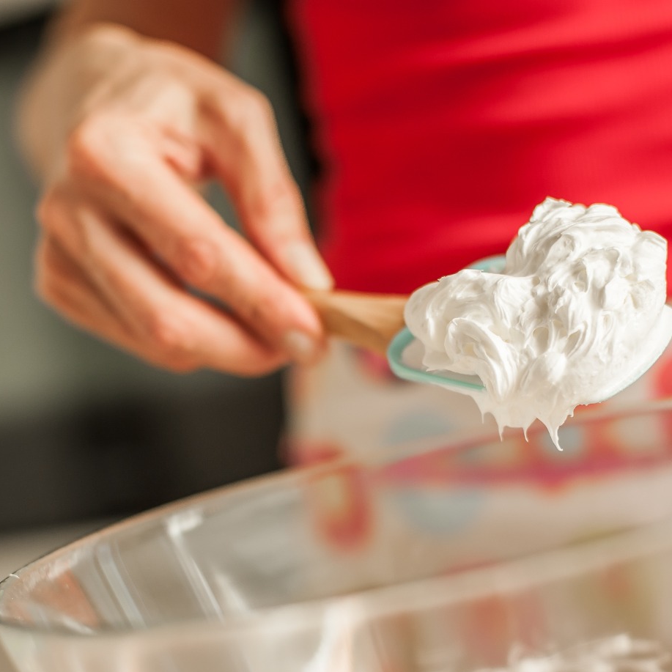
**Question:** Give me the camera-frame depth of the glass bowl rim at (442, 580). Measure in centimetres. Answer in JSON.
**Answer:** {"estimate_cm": 36.7}

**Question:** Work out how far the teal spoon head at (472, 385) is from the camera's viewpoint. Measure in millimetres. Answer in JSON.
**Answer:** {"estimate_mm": 478}

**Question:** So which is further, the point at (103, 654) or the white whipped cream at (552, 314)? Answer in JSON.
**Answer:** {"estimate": "white whipped cream at (552, 314)"}

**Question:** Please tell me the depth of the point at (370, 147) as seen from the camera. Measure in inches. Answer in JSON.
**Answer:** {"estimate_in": 26.8}

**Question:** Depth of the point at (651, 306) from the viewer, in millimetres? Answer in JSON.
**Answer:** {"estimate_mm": 461}

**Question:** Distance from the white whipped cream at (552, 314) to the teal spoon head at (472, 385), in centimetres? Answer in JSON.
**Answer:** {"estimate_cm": 3.2}

